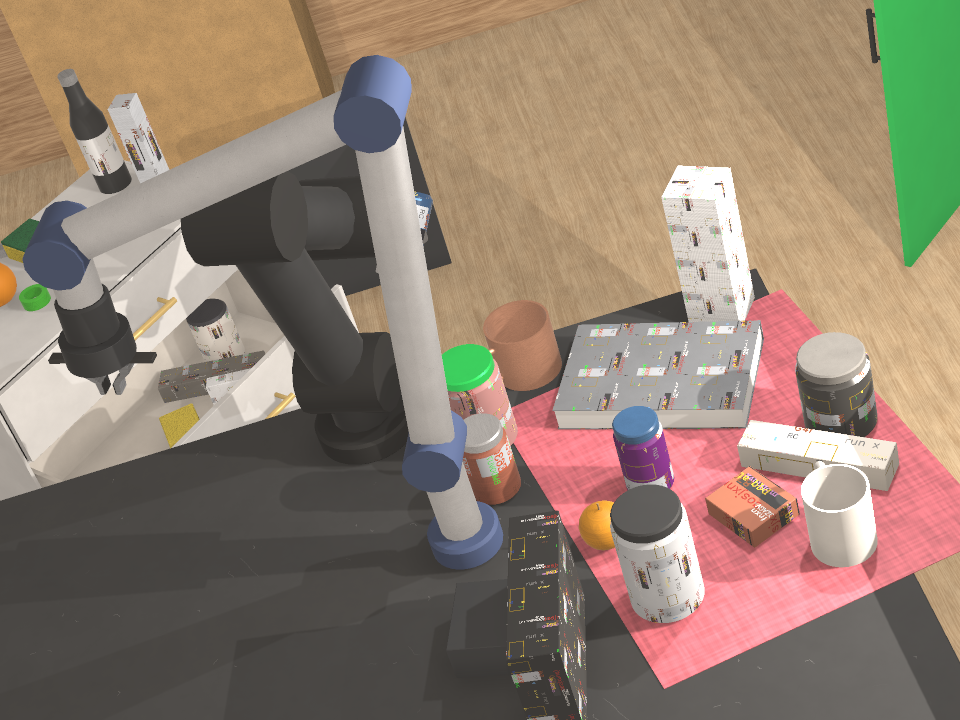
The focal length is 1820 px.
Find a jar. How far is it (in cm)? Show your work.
Position in the image: (642, 448)
Opposite edges: (618, 455), (665, 444)
Apparent span = sqrt((665 - 618)^2 + (455 - 444)^2) = 48 px
Real span: about 5.8 cm
Depth = focal length * real span / apparent span = 1820 * 5.8 / 48 = 219.9 cm
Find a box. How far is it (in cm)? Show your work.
Position in the image: (708, 244)
Opposite edges: (673, 250), (742, 237)
Apparent span = sqrt((742 - 673)^2 + (250 - 237)^2) = 70 px
Real span: about 9.3 cm
Depth = focal length * real span / apparent span = 1820 * 9.3 / 70 = 241.8 cm
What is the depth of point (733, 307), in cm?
241.7
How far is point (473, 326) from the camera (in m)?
3.88
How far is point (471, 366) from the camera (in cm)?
230.5
